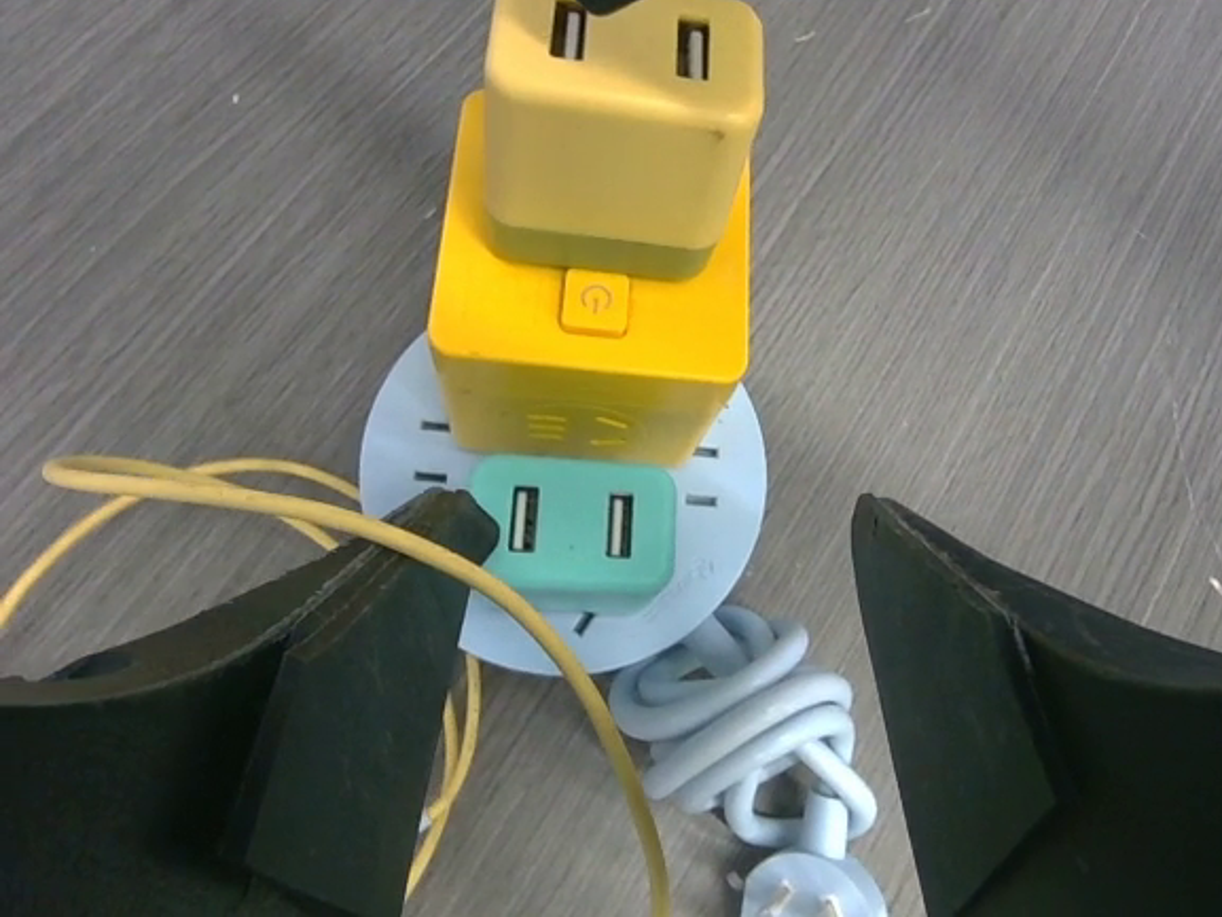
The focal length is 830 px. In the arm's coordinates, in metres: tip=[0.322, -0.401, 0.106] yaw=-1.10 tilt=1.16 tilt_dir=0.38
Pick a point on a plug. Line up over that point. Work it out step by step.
Plug: at (589, 526)
Spot straight below the gripper: (653, 521)
Error right in the image ~ -0.012 m
Error up in the image ~ -0.002 m
Image right, in the arm's axes = (cos(yaw), sin(yaw)) = (cos(-1.10), sin(-1.10)) = (0.454, -0.891)
Image up, in the arm's axes = (-sin(yaw), cos(yaw)) = (0.891, 0.454)
Move = error right * image right + error up * image up = -0.012 * (0.454, -0.891) + (-0.002) * (0.891, 0.454) = (-0.007, 0.010) m
New position = tip + move = (0.322, -0.401) + (-0.007, 0.010) = (0.315, -0.391) m
Length of the move = sqrt((-0.007)**2 + 0.010**2) = 0.012 m
Lined up to begin with (within 0.02 m)? 0.012 < 0.02, so yes
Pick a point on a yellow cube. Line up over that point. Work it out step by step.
Yellow cube: at (562, 361)
Spot straight below the gripper: (653, 521)
Error right in the image ~ -0.019 m
Error up in the image ~ 0.026 m
Image right, in the arm's axes = (cos(yaw), sin(yaw)) = (cos(-1.10), sin(-1.10)) = (0.454, -0.891)
Image up, in the arm's axes = (-sin(yaw), cos(yaw)) = (0.891, 0.454)
Move = error right * image right + error up * image up = -0.019 * (0.454, -0.891) + 0.026 * (0.891, 0.454) = (0.015, 0.029) m
New position = tip + move = (0.322, -0.401) + (0.015, 0.029) = (0.337, -0.372) m
Length of the move = sqrt(0.015**2 + 0.029**2) = 0.033 m
Lined up to begin with (within 0.02 m)? 0.033 >= 0.02, so no
